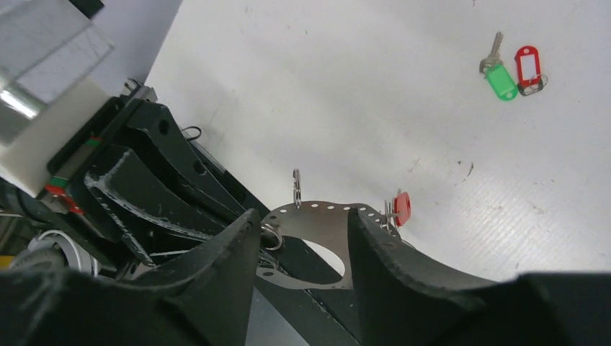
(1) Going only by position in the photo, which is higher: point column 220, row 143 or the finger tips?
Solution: point column 220, row 143
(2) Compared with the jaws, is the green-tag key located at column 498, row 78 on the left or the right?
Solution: right
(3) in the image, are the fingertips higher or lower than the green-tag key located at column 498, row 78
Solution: lower
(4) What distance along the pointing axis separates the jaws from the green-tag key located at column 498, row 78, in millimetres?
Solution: 252
